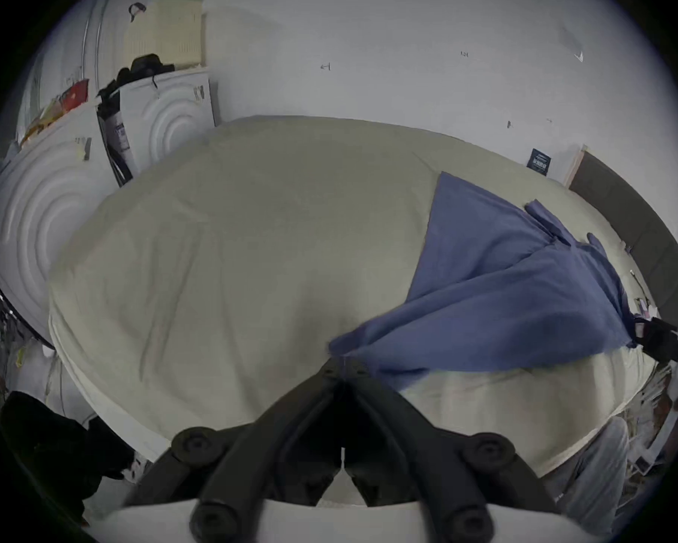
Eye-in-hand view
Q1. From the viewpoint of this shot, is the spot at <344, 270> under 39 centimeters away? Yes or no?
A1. Yes.

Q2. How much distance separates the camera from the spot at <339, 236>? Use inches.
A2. Looks like 9.2 inches.

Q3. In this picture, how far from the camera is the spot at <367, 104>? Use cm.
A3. It's 82.3 centimeters away.

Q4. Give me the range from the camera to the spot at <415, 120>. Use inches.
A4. Roughly 32.9 inches from the viewpoint.

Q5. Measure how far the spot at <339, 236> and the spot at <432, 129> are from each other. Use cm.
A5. I get 102.8 centimeters.

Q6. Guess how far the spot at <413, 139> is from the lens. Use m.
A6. About 0.610 meters from the camera.

